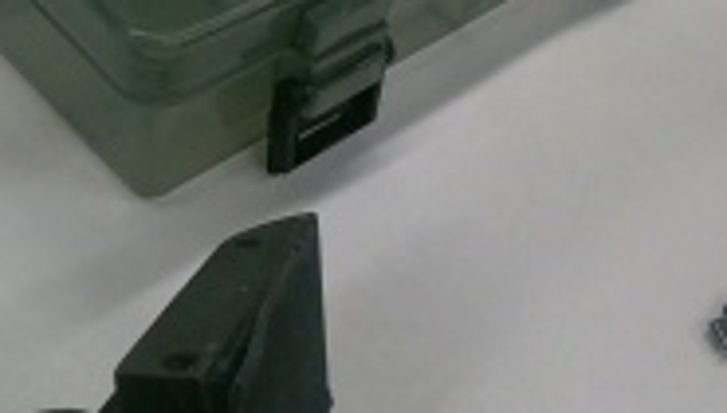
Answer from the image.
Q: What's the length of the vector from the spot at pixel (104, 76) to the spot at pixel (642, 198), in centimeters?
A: Just about 12.7 centimeters.
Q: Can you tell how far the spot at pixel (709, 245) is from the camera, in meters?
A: 0.203 meters or so.
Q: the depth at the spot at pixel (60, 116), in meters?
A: About 0.181 meters.
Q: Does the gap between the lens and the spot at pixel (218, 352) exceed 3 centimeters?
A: Yes.
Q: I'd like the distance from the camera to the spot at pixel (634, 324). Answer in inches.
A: It's about 7.3 inches away.
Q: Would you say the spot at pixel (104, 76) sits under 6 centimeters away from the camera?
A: No.
